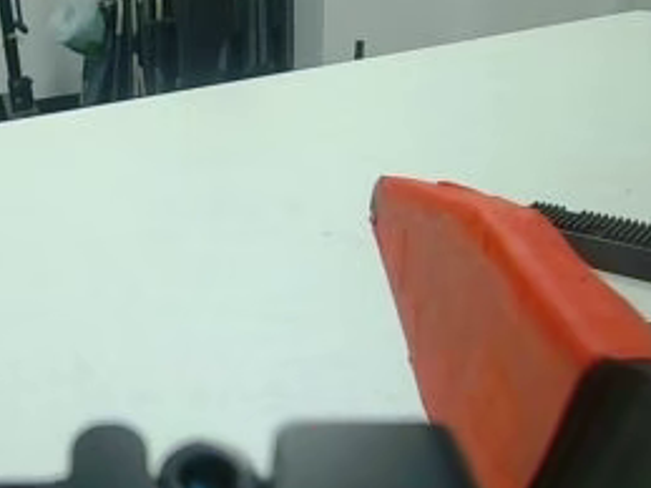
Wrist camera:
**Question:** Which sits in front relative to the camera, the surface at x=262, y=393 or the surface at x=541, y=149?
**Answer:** surface at x=262, y=393

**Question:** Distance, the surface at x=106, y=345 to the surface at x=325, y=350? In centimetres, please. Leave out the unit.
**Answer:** 8.5

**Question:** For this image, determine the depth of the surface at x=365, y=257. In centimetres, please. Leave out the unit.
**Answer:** 38.1

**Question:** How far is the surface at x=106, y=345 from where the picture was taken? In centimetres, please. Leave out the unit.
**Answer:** 28.9

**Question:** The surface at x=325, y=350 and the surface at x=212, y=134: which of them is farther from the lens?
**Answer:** surface at x=212, y=134

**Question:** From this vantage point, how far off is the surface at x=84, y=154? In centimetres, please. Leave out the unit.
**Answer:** 52.1

